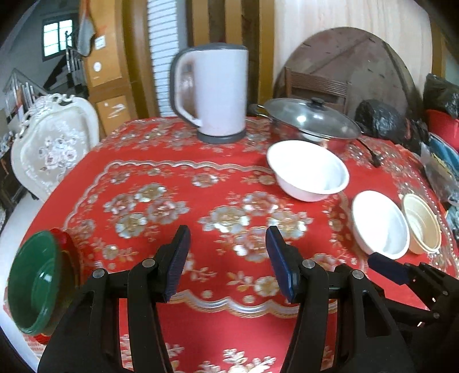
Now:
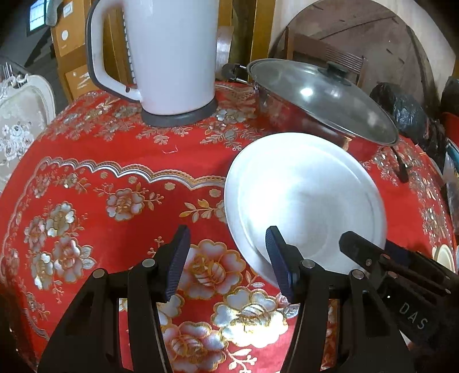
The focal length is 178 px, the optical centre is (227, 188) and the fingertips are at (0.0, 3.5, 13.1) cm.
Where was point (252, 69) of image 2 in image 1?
[267, 107]
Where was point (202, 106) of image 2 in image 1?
[238, 131]
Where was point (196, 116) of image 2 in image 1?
[234, 137]
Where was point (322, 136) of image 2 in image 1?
[311, 141]
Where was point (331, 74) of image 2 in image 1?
[314, 106]
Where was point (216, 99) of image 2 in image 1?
[245, 127]
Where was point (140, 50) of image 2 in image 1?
[204, 94]
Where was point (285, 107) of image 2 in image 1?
[289, 128]
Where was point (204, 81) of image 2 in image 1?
[240, 116]
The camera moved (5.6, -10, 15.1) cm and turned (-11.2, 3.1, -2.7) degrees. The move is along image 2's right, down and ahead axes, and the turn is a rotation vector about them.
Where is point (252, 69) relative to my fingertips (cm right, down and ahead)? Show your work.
Same point in image 1: (267, 107)
Lens distortion: too large to triangulate
Depth by eye ≈ 22.0 cm
Right of the camera ≈ 3.7 cm
Down from the camera ≈ -17.7 cm
Offset = (right, down, depth) - fingertips = (3.7, -17.7, 22.0) - (0.0, 3.5, 13.1) = (3.7, -21.2, 8.9) cm
Between the fingers? no
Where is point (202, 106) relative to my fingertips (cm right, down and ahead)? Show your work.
Same point in image 1: (238, 131)
Lens distortion: too large to triangulate
Depth by eye ≈ 25.4 cm
Right of the camera ≈ -3.8 cm
Down from the camera ≈ -12.7 cm
Offset = (right, down, depth) - fingertips = (-3.8, -12.7, 25.4) - (0.0, 3.5, 13.1) = (-3.8, -16.2, 12.3) cm
Between the fingers? no
